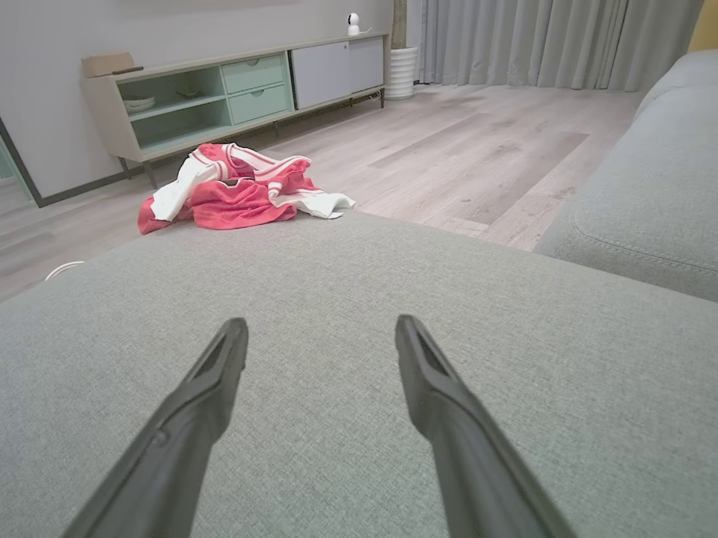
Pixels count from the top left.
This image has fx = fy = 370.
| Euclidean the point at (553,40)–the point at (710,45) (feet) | 4.4 |
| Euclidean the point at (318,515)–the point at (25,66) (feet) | 7.4 |
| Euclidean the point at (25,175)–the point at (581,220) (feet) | 7.4 |
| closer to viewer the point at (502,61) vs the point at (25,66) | point at (25,66) |
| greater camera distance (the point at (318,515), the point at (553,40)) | point at (553,40) |
